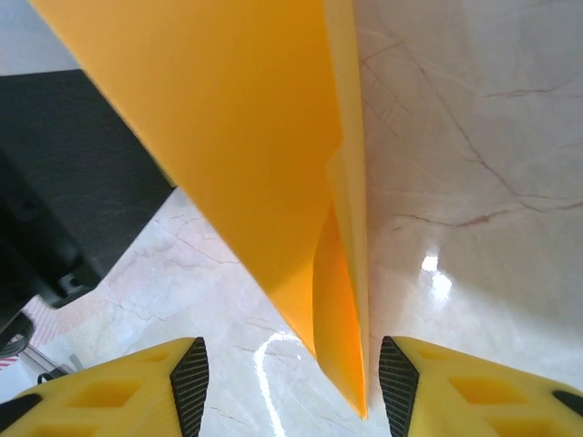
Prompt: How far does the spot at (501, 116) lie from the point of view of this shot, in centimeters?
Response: around 8.2 cm

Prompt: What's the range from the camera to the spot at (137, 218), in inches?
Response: around 4.0 in

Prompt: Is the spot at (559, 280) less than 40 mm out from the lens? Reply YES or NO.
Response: NO

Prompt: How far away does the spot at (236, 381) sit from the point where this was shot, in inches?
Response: around 7.9 in

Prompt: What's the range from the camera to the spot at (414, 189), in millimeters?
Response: around 100 mm

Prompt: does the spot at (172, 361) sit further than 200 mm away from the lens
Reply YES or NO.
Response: NO

